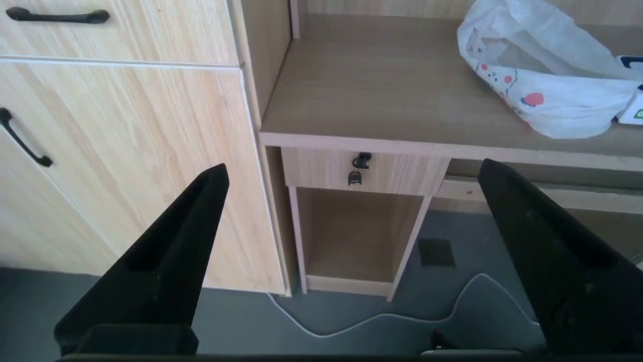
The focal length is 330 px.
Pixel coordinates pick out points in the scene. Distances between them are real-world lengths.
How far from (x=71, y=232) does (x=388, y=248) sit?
33.78 inches

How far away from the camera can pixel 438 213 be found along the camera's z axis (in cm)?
123.5

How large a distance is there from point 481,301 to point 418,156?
0.727 metres

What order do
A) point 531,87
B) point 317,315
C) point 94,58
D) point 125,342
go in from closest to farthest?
point 125,342, point 94,58, point 531,87, point 317,315

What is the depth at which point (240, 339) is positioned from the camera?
3.200 ft

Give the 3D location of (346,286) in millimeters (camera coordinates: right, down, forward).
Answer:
(77, 301, 1014)

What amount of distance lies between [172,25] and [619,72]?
67.6 centimetres

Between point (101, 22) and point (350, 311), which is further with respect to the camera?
point (350, 311)

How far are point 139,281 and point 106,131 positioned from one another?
22.57 inches

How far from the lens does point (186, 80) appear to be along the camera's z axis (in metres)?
0.467

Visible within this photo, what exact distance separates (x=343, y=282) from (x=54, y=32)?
855 mm

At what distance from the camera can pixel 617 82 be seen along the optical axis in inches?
18.81

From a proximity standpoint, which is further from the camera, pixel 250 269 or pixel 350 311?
pixel 350 311

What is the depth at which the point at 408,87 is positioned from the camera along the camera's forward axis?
24.16 inches

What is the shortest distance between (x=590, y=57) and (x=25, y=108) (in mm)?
936

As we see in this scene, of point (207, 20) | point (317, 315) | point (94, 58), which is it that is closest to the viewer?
point (207, 20)

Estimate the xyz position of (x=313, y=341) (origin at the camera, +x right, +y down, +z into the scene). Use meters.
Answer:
(-0.020, 0.453, 0.975)

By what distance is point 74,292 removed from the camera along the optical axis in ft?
3.422

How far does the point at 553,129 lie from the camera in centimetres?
52.3

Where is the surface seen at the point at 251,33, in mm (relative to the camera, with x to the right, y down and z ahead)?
(-96, -213, 454)

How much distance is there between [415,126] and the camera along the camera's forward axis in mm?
548

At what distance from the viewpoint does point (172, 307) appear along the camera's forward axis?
0.086 meters

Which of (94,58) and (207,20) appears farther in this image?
(94,58)
